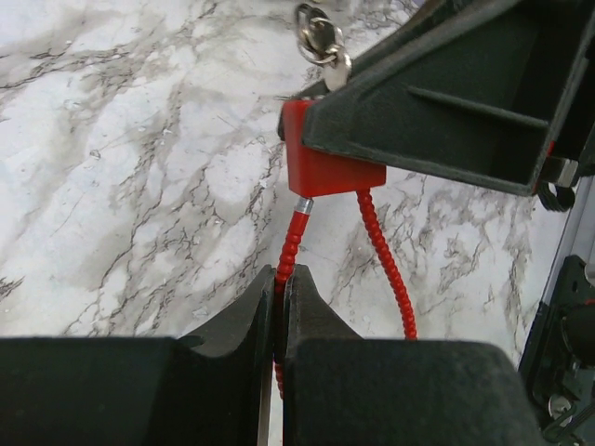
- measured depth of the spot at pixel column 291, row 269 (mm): 129
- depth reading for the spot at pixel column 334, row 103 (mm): 104
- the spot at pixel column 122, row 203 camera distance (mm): 271
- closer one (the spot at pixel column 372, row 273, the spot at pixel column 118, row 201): spot at pixel column 118, row 201
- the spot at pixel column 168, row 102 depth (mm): 312
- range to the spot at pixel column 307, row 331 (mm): 81
